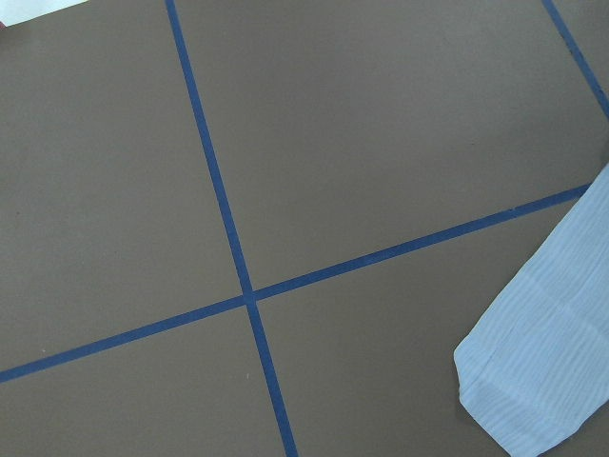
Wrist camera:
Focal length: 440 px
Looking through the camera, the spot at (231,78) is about 0.484 m away.
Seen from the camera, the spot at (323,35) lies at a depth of 0.490 m.
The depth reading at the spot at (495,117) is 0.451 m.
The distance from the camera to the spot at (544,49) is 0.467 m.
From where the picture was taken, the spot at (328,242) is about 0.430 m away.
